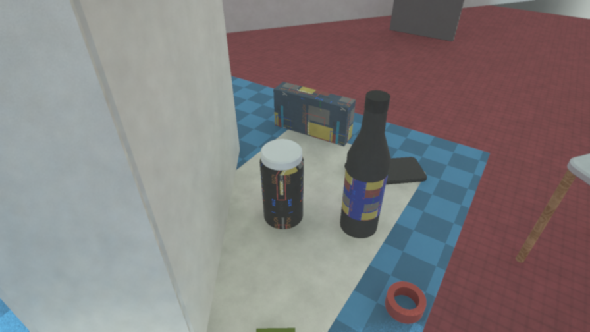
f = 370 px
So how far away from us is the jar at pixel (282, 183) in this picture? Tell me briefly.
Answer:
0.519 metres or so.
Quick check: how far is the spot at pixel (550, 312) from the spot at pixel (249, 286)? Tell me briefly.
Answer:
roughly 1.193 metres
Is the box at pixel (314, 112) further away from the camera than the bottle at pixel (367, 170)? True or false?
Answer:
True
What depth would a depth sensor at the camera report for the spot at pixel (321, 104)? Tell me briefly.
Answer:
Roughly 0.734 metres from the viewpoint.
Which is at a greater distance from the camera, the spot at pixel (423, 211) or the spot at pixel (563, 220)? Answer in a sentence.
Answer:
The spot at pixel (563, 220) is the more distant one.
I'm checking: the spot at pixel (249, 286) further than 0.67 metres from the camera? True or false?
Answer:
False
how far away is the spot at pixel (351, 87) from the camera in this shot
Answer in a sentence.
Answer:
The spot at pixel (351, 87) sits about 2.510 metres away.
